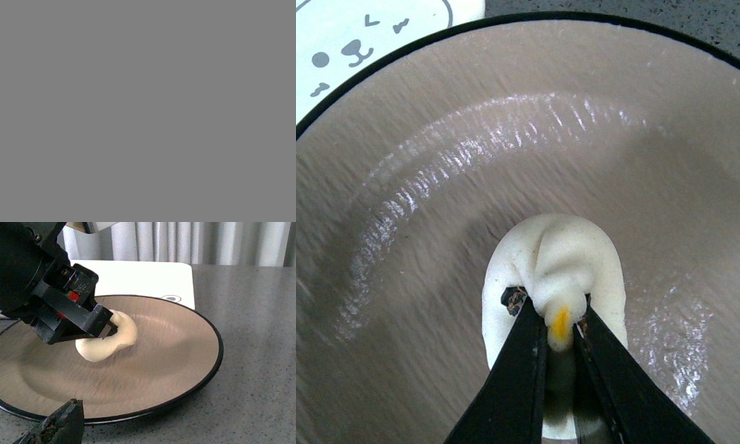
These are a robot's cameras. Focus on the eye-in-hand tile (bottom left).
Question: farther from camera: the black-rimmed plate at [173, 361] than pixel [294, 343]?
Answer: nope

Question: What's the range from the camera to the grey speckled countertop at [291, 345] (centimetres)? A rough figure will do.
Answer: 37

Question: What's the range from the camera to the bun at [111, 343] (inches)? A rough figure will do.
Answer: 11

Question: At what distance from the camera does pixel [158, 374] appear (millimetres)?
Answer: 284

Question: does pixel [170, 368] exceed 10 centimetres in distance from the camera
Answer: yep

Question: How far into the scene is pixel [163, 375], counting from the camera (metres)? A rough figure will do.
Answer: 0.28

